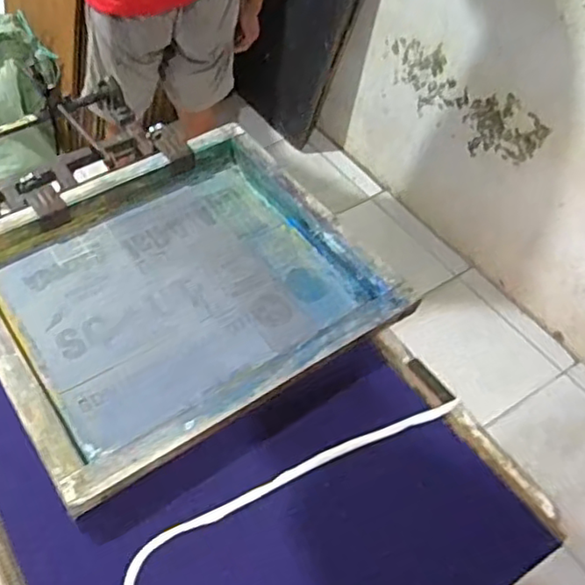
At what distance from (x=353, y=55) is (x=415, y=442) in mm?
1677

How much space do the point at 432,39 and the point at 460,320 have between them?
0.877 m

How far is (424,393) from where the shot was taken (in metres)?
0.919

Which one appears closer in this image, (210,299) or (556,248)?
(210,299)

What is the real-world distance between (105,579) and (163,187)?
0.668 meters

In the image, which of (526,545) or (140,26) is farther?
(140,26)

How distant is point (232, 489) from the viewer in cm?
75.8

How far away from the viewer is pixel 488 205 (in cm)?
206.3

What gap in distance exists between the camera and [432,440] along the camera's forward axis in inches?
33.48

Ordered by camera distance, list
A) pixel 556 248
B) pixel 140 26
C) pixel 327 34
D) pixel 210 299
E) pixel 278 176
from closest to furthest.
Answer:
pixel 210 299
pixel 278 176
pixel 140 26
pixel 556 248
pixel 327 34

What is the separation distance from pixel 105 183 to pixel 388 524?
26.26 inches

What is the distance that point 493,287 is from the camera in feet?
7.081

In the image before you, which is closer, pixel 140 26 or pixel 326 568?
pixel 326 568

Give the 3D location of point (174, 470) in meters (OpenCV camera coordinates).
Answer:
(-0.148, 0.219, 0.743)

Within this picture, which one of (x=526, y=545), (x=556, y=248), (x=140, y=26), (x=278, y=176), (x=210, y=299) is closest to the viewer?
(x=526, y=545)

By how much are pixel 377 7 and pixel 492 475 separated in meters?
1.625

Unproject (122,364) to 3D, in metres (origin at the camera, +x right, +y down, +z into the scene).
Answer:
(-0.242, 0.102, 0.844)

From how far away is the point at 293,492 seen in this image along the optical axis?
0.787 metres

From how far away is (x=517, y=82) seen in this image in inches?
71.58

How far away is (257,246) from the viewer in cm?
102.6

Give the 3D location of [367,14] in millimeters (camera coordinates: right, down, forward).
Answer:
(221, -885, 2062)

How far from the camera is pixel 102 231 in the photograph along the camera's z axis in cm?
98.6

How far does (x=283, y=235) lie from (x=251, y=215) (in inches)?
2.63
